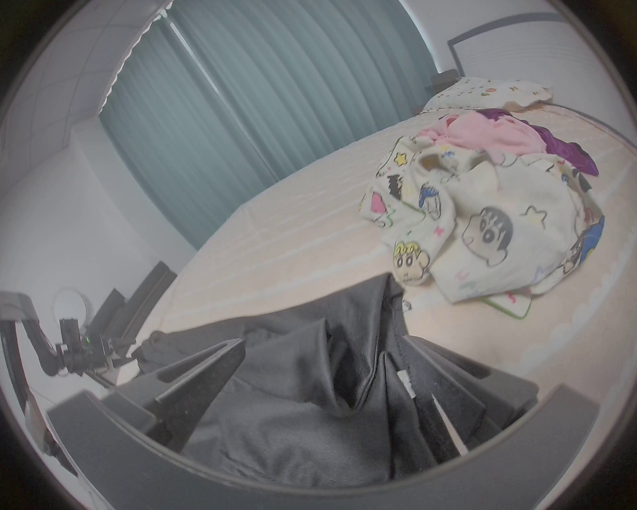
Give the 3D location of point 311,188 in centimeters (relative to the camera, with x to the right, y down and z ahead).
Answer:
(-2.2, -22.4, 55.4)

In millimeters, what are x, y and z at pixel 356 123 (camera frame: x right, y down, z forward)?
(306, -1063, 1165)

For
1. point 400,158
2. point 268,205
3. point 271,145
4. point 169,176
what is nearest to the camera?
point 400,158

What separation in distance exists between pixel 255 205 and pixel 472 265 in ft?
3.149

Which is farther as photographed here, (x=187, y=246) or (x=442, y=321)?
(x=187, y=246)

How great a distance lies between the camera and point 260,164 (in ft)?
4.713

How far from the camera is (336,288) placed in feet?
0.625

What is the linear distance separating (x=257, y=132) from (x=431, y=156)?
5.240 feet

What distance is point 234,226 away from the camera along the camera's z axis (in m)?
0.782

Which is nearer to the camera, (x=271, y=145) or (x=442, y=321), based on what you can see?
(x=442, y=321)

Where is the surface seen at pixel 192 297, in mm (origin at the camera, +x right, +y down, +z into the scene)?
(-355, 119, 412)

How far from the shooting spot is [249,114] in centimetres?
113.4

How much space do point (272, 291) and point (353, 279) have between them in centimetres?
12.4

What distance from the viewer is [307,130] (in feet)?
4.026

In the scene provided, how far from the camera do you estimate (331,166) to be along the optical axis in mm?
678

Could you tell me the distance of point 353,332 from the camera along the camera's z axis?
5.12 inches

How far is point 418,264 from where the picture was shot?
0.120 metres

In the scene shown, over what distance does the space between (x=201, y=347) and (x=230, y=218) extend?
109.6 cm

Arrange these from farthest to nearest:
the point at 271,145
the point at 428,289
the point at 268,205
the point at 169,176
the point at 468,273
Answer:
the point at 169,176, the point at 271,145, the point at 268,205, the point at 428,289, the point at 468,273

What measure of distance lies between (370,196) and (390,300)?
0.441 feet

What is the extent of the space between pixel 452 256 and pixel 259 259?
1.070ft

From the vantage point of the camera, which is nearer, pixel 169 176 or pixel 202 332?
pixel 202 332

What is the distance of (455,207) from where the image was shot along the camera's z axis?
0.380 ft
